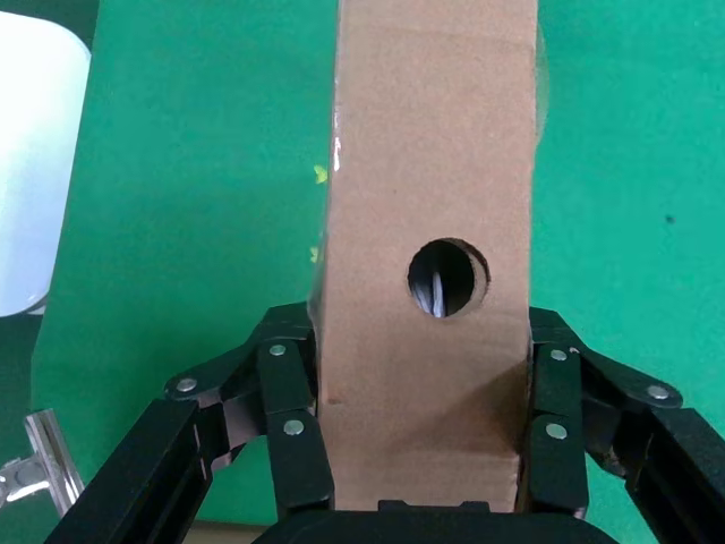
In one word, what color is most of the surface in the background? Green
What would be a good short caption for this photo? Robot gripper holding a cardboard box
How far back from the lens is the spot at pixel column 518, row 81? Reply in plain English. Roughly 4.7 inches.
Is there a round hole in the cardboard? Yes, there is one
